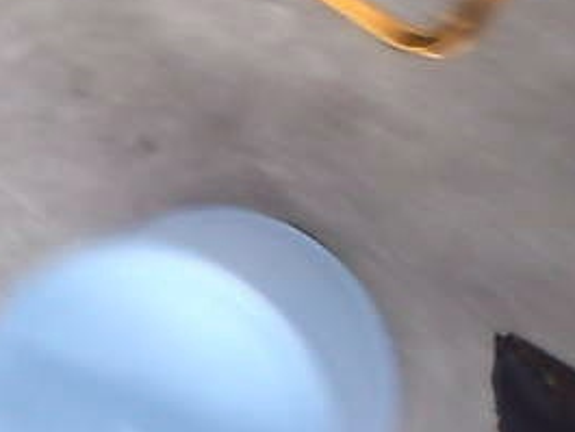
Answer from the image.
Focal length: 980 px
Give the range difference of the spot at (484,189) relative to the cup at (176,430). 4.2 inches
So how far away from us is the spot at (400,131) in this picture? 9.8 inches
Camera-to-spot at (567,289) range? 9.6 inches
